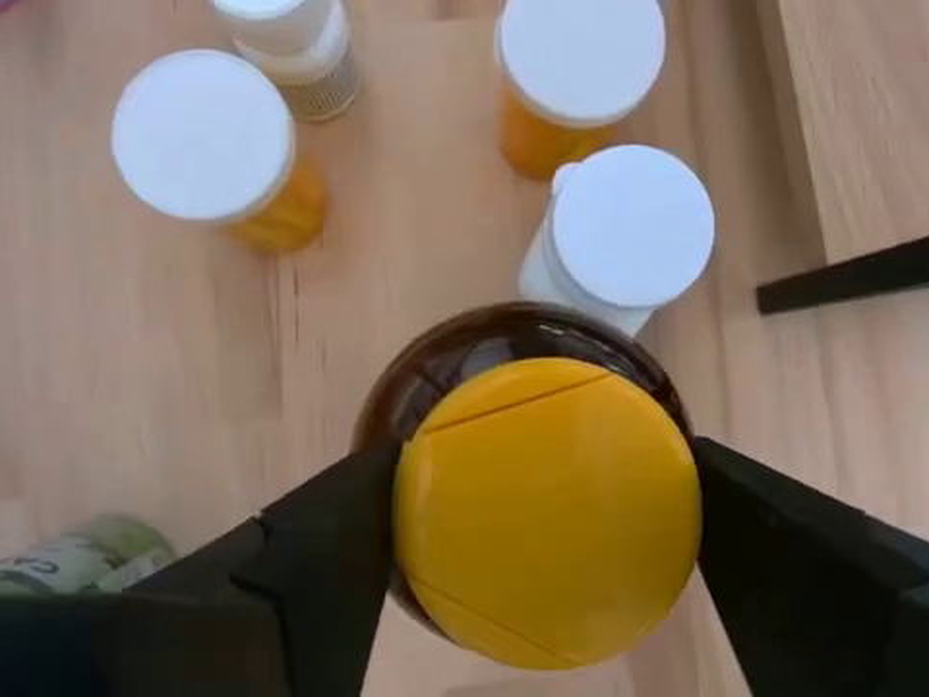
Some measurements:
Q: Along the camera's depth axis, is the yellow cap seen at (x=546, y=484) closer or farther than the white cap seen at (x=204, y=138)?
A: closer
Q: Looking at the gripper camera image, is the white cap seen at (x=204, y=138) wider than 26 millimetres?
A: Yes.
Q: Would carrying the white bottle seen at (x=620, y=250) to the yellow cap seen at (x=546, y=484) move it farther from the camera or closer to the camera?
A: closer
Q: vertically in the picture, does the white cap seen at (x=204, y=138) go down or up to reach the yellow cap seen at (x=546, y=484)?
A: down
